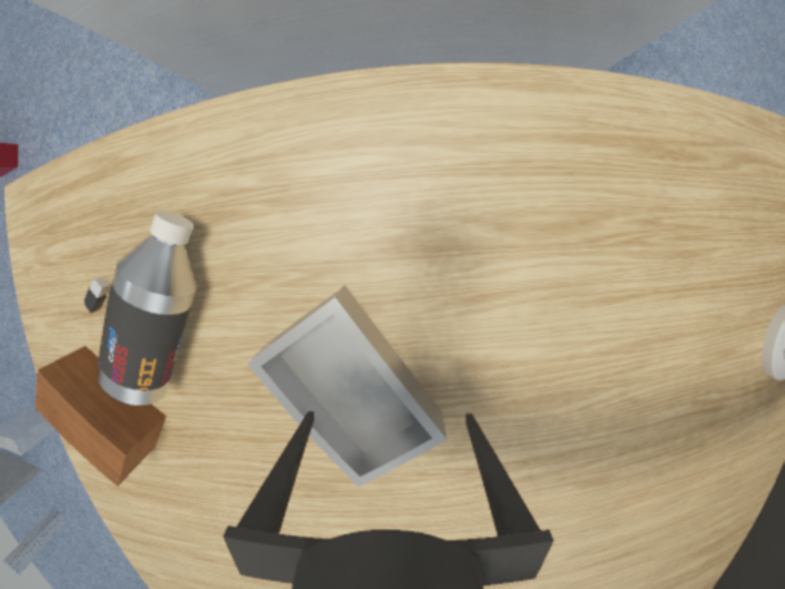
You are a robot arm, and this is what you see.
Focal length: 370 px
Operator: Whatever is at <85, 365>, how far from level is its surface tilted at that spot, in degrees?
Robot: 90
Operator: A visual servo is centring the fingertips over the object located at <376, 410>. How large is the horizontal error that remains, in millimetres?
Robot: 42
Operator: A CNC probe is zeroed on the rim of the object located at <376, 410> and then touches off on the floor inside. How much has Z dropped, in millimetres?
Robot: 34
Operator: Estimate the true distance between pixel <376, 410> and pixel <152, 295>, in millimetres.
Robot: 186
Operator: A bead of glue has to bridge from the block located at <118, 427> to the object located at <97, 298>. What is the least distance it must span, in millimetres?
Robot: 50
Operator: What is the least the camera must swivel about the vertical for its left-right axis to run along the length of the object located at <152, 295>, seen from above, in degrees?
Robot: 62
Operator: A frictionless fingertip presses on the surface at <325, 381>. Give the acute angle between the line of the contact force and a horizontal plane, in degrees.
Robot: 90
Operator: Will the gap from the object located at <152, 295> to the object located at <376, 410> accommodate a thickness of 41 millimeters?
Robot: Yep.
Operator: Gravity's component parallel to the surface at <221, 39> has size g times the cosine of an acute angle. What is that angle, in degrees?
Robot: 0
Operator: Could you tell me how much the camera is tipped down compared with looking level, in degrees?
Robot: 78
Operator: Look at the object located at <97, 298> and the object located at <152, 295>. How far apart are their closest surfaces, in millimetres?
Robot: 39
